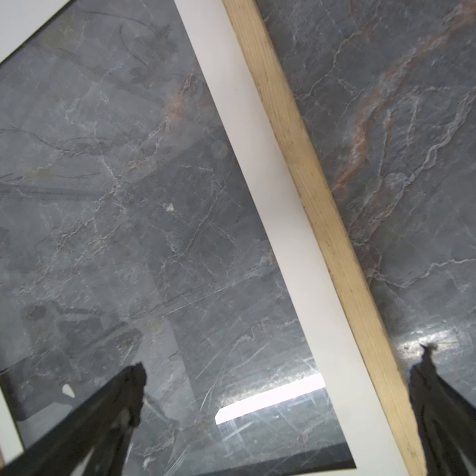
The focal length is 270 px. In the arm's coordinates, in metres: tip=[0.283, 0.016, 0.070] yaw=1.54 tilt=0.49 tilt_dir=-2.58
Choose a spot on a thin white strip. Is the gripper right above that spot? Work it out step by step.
Thin white strip: at (321, 314)
Going straight down, the gripper lands at: (302, 315)
Gap right in the image ~ 0.011 m
Gap up in the image ~ 0.001 m
Image right, in the arm's axes = (cos(yaw), sin(yaw)) = (cos(1.54), sin(1.54)) = (0.031, 1.000)
Image up, in the arm's axes = (-sin(yaw), cos(yaw)) = (-1.000, 0.031)
Move = gap right * image right + gap up * image up = 0.011 * (0.031, 1.000) + 0.001 * (-1.000, 0.031) = (-0.001, 0.011) m
Target = tip + move = (0.283, 0.016) + (-0.001, 0.011) = (0.282, 0.027) m
Length of the move = sqrt((-0.001)**2 + 0.011**2) = 0.011 m
Lined up (within 0.02 m)? 0.011 < 0.02, so yes
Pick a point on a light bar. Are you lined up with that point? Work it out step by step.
Light bar: at (310, 384)
Going straight down, the gripper lands at: (302, 315)
Gap right in the image ~ 0.005 m
Gap up in the image ~ -0.039 m
Image right, in the arm's axes = (cos(yaw), sin(yaw)) = (cos(1.54), sin(1.54)) = (0.031, 1.000)
Image up, in the arm's axes = (-sin(yaw), cos(yaw)) = (-1.000, 0.031)
Move = gap right * image right + gap up * image up = 0.005 * (0.031, 1.000) + (-0.039) * (-1.000, 0.031) = (0.039, 0.004) m
Target = tip + move = (0.283, 0.016) + (0.039, 0.004) = (0.322, 0.020) m
Length of the move = sqrt(0.039**2 + 0.004**2) = 0.039 m
Lined up (within 0.02 m)? 0.039 >= 0.02, so no
